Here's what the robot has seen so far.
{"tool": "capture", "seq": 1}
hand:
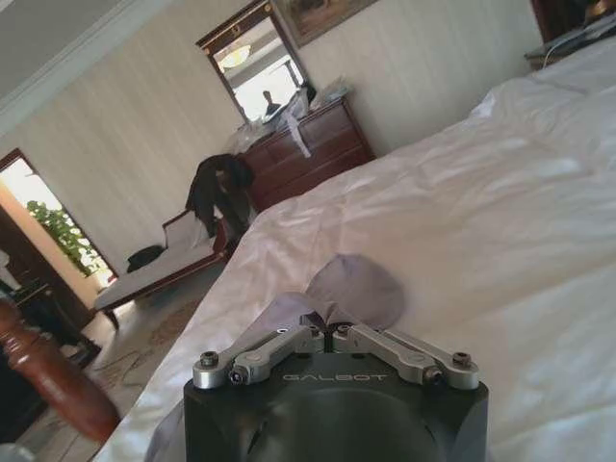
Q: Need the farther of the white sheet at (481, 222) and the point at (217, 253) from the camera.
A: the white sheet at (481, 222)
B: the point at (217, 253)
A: B
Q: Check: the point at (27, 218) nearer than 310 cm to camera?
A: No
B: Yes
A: A
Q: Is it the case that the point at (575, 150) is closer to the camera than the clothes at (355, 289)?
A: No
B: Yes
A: A
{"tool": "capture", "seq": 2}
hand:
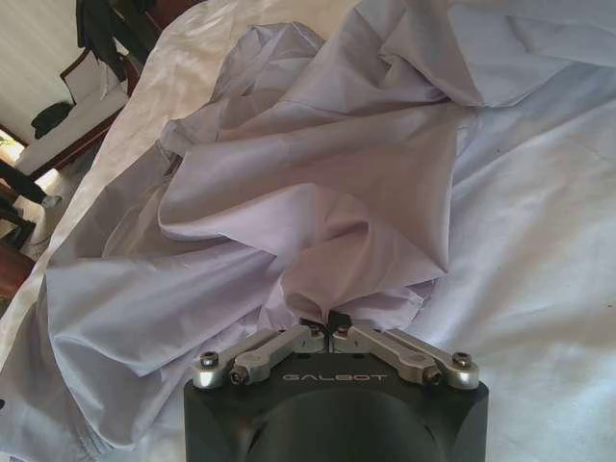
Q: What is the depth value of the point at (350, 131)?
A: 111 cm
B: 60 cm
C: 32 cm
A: C
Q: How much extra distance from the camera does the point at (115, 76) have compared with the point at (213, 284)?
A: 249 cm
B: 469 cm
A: A
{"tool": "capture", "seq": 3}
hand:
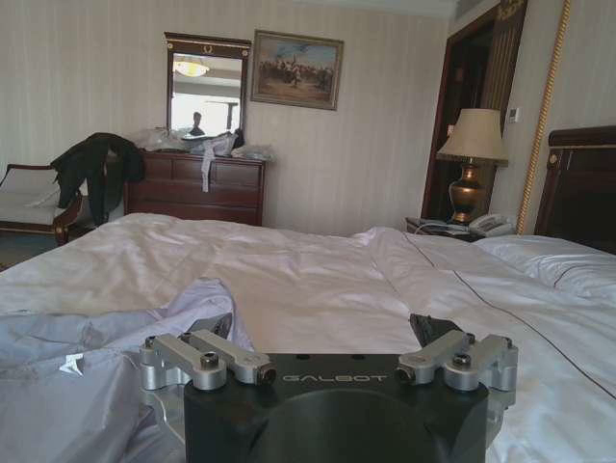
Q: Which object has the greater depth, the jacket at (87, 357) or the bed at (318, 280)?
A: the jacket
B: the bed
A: B
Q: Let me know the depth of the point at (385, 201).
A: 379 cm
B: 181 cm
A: A
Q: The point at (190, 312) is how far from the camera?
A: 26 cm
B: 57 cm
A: B
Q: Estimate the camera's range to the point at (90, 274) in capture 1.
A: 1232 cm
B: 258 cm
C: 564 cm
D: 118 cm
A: C
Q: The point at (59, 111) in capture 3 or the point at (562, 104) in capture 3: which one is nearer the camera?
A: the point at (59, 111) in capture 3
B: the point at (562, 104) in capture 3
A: B
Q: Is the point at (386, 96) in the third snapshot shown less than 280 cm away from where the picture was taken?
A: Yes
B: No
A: B
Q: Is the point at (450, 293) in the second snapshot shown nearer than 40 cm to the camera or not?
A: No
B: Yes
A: B
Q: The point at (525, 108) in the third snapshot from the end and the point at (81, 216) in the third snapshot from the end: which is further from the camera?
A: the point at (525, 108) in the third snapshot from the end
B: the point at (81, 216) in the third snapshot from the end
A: B
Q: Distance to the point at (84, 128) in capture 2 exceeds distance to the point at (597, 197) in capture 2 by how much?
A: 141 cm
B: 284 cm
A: B
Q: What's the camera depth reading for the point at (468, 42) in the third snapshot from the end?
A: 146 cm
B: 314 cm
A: B
